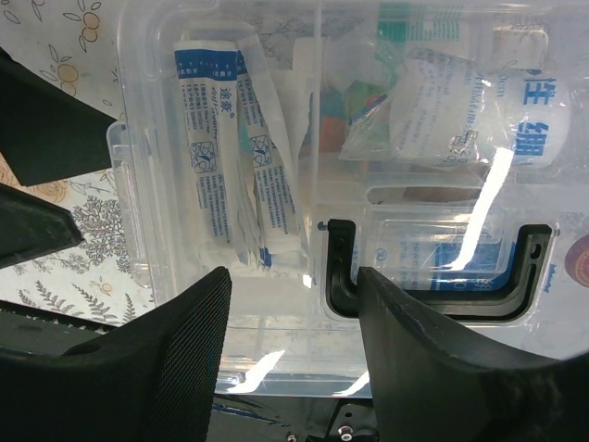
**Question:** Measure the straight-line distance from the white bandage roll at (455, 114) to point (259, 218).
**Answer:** 7.9 cm

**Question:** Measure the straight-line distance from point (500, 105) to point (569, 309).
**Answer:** 26.4 cm

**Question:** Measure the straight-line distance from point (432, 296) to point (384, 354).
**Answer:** 5.7 cm

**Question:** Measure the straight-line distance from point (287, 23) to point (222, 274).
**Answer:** 17.0 cm

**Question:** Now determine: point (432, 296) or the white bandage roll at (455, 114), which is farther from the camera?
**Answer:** point (432, 296)

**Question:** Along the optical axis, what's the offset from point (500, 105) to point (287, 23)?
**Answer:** 11.0 cm

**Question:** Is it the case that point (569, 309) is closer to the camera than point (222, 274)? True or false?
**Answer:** false

